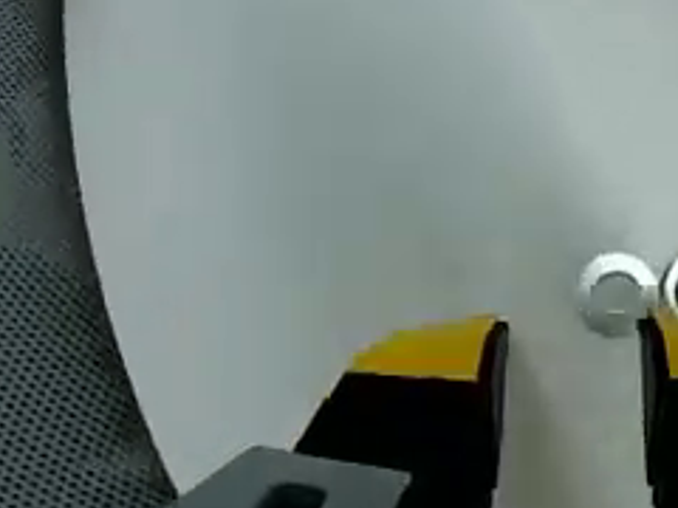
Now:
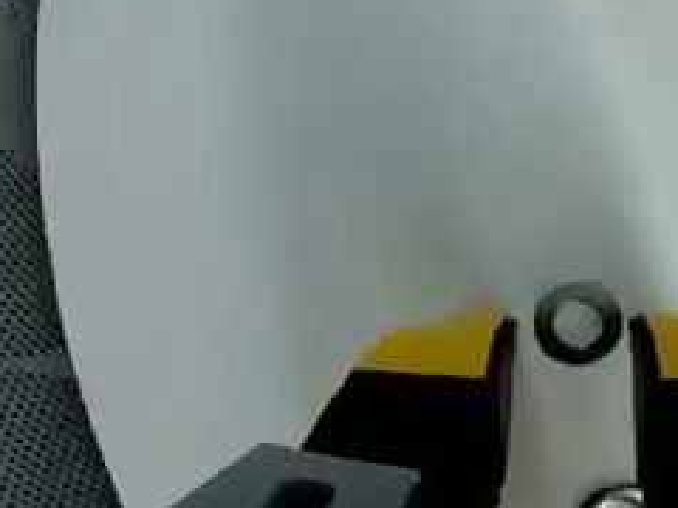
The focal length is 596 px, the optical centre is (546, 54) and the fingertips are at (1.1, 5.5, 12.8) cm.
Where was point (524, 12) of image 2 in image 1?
out of view
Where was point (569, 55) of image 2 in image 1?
[578, 18]
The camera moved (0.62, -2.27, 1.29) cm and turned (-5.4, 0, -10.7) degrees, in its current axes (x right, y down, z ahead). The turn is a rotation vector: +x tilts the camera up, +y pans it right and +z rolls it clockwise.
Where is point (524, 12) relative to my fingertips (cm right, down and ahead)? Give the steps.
In image 1: out of view, so can't triangulate
Depth by eye: about 14.7 cm
Right of the camera = (x - centre x) * depth / focal length = (524 - 546) * 14.7 / 596 = -0.5 cm
Down from the camera = (y - centre y) * depth / focal length = (12 - 54) * 14.7 / 596 = -1.0 cm
From the fingertips = (right, down, depth) - fingertips = (-0.5, -1.0, 14.7) - (1.1, 5.5, 12.8) = (-1.6, -6.5, 1.9) cm
Between the fingers? no
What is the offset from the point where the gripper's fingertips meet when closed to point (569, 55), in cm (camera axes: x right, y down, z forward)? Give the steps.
In image 1: (578, 18)
Lens distortion: small
With the camera's turn undone = (578, 18) rotated by (5.4, 0, 10.7) degrees = (590, -32)
Parallax in y = -32 - 55 = -87 px
Pixels from centre = -32 - 54 = -86 px
Depth = (focal length * move down - pixels from centre * move ahead) / parallax = (596 * (-2.27) - (-86) * 1.29) / (-87) = (-1352.92 - (-110.94)) / (-87) = -1241.98 / (-87) = 14.3 cm
Right of the camera = (x - centre x) * depth / focal length = (569 - 546) * 14.3 / 596 = 0.6 cm
Down from the camera = (y - centre y) * depth / focal length = (55 - 54) * 14.3 / 596 = 0.0 cm
From the fingertips = (right, down, depth) - fingertips = (0.6, 0.0, 14.3) - (1.1, 5.5, 12.8) = (-0.5, -5.5, 1.5) cm
Between the fingers? no
